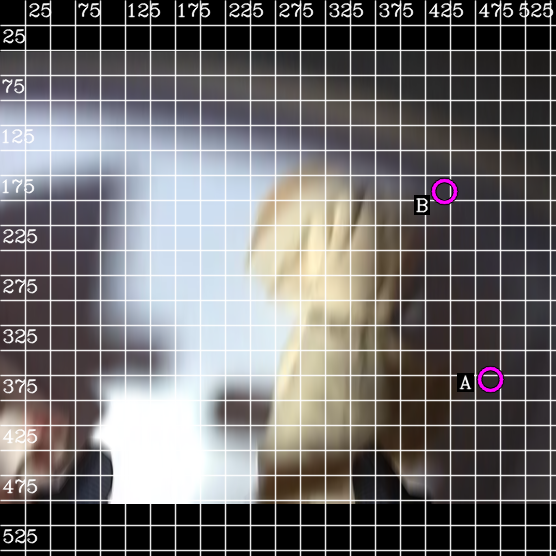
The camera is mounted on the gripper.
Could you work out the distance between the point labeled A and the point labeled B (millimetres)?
112

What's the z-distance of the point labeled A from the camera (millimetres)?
194

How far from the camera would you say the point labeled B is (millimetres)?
228

